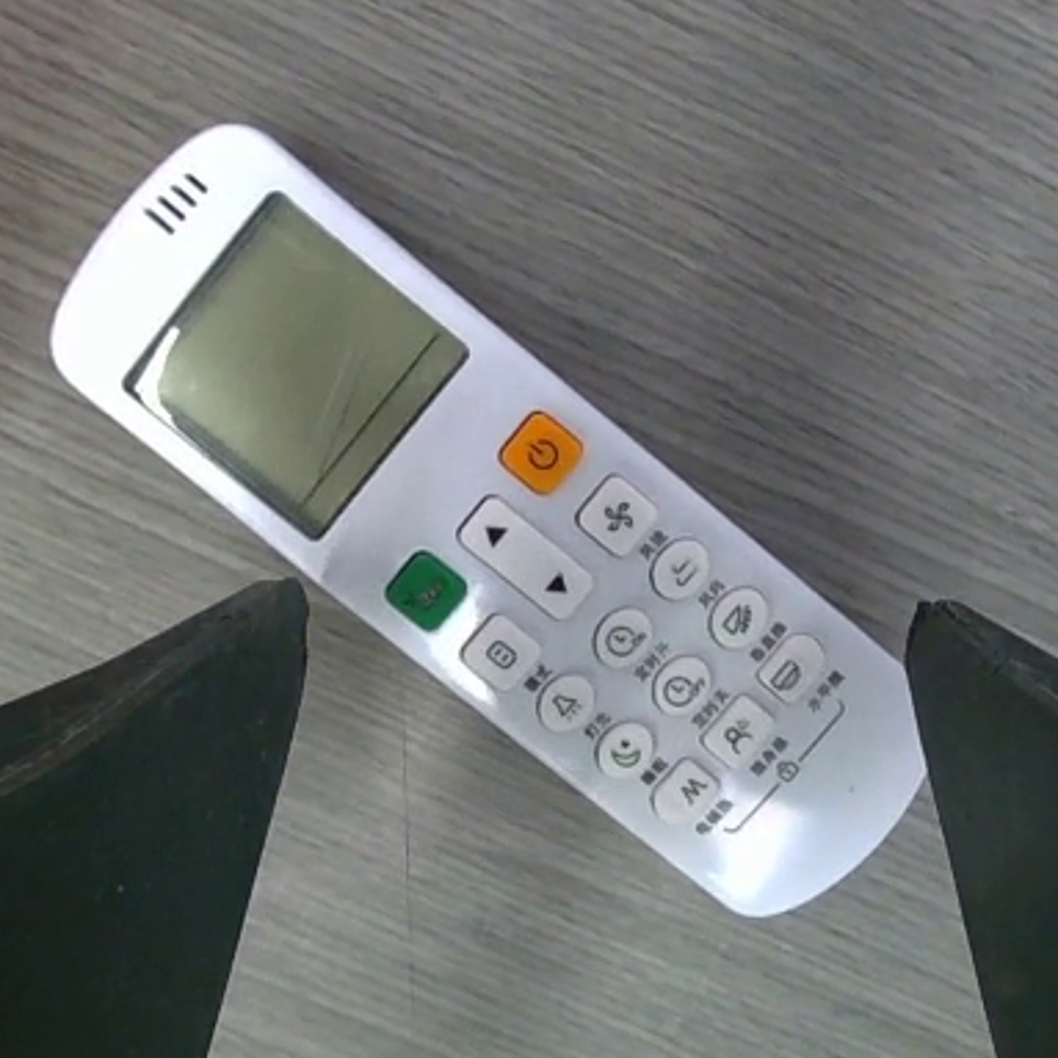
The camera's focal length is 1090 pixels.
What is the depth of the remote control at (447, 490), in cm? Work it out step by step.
Real size ≈ 14.3 cm
Endpoints: (116, 217), (877, 844)
Size in the image = √((877 − 116)² + (844 − 217)²) = 986 px
Depth = focal length × real size / size in the image = 1090 × 14.3 / 986 = 15.8 cm
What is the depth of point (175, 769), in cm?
10.6
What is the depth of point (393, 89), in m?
0.169
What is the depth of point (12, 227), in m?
0.169
